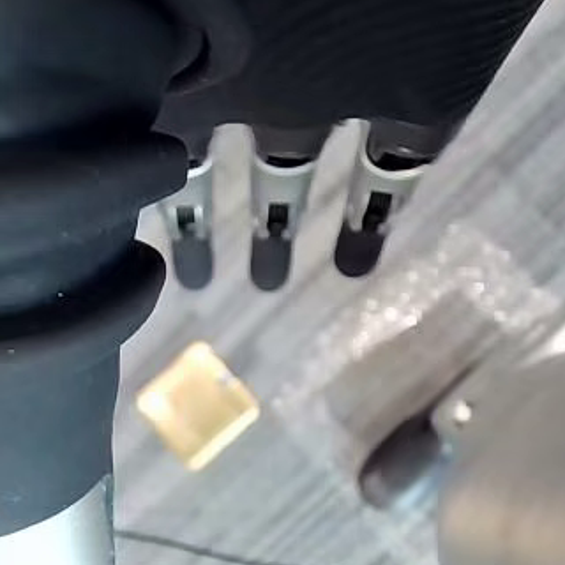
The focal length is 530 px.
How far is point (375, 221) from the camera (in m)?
0.134
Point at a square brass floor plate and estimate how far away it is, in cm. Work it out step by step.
Pixel: (195, 405)
Edges: (165, 369), (229, 442)
Apparent span = sqrt((229 - 165)^2 + (442 - 369)^2) = 97 px
Actual span ≈ 10.8 cm
Depth = focal length * actual span / apparent span = 530 * 10.8 / 97 = 59.0 cm
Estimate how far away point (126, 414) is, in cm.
61.1
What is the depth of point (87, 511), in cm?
7.1
